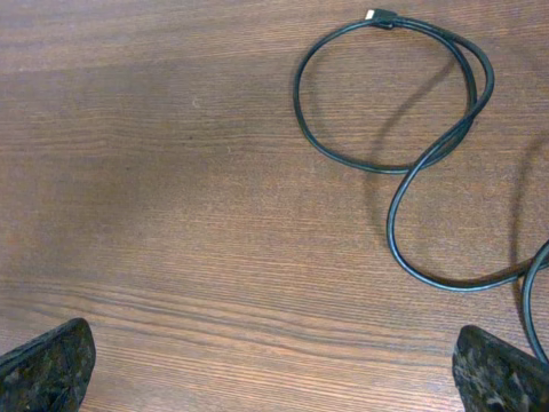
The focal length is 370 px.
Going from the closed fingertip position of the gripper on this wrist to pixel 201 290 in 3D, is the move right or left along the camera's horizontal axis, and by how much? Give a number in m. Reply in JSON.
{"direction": "left", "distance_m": 0.064}

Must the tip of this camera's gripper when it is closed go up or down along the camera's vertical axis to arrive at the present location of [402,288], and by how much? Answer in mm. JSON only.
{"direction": "down", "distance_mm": 29}

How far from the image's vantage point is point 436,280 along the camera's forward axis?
281 millimetres

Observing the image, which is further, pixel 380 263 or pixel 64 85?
pixel 64 85

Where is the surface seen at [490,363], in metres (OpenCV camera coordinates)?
(0.047, 0.034, 0.079)

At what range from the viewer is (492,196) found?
0.941 ft

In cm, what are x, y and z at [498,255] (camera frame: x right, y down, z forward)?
(16.8, 3.7, 27.6)

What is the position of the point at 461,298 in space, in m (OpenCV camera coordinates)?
(0.140, 0.069, 0.275)

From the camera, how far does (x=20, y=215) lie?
0.389m

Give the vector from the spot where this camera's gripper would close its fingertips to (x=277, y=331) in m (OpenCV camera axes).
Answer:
(0.002, 0.067, 0.206)

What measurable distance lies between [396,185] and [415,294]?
0.088 meters

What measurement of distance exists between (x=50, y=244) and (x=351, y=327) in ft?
0.989

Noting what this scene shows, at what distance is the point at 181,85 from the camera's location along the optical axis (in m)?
0.381

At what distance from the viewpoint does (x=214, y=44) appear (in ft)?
1.258

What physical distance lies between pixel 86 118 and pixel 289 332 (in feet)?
1.010

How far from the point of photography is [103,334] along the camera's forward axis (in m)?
0.335

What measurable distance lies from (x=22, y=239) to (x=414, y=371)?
389mm

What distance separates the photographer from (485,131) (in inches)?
11.81

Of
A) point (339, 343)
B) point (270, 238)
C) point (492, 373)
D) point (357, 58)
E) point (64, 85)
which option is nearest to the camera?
point (492, 373)

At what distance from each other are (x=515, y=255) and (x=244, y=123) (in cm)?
25.1

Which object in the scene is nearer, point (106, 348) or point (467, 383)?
point (467, 383)

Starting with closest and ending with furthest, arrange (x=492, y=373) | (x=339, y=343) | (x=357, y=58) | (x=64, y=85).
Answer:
(x=492, y=373), (x=339, y=343), (x=357, y=58), (x=64, y=85)

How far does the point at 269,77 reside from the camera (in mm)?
359

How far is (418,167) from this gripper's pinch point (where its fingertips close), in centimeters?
21.5

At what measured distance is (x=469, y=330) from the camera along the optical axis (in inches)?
3.51

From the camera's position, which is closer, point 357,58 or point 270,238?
point 270,238

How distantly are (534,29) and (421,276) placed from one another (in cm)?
23.3
